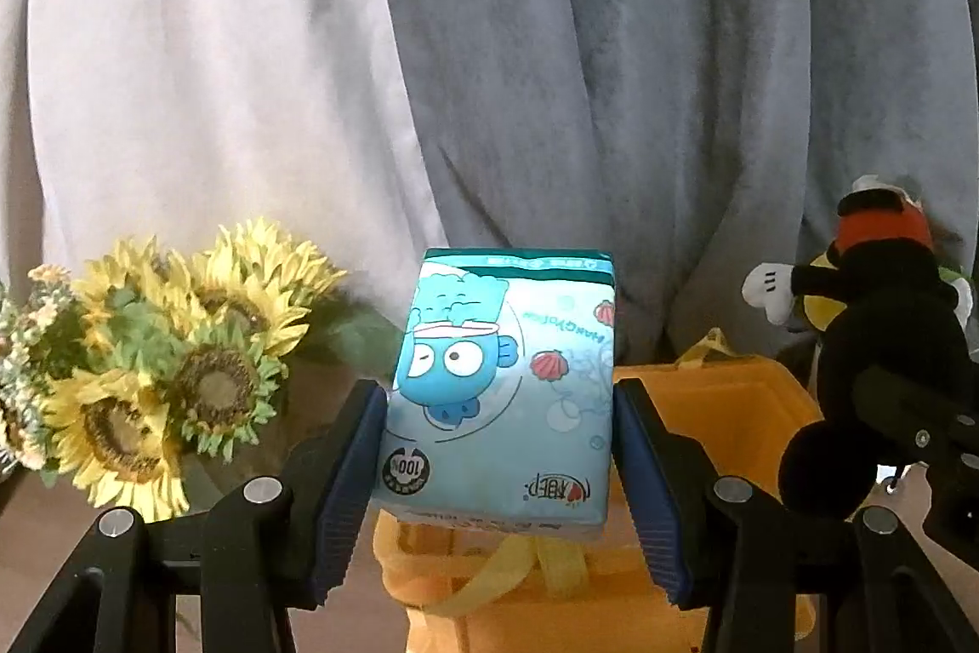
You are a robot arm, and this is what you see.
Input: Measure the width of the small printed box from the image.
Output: ~4.8 centimeters
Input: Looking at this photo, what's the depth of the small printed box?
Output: ~10.9 centimeters
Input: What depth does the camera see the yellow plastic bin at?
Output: ~24.0 centimeters
